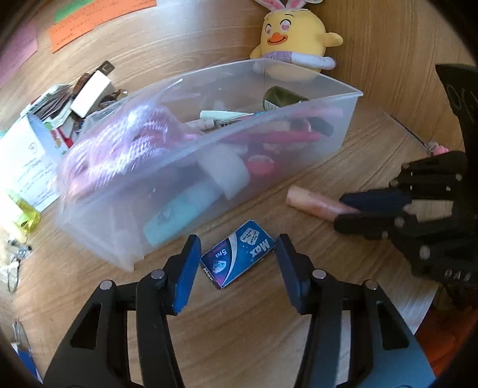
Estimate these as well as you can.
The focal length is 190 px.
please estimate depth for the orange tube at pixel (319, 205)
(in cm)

approx. 12.6 centimeters

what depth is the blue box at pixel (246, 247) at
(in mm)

approx. 120 millimeters

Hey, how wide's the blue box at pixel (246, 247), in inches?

approx. 1.0 inches

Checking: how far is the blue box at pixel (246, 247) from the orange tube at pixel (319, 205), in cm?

approx. 6.0 centimeters

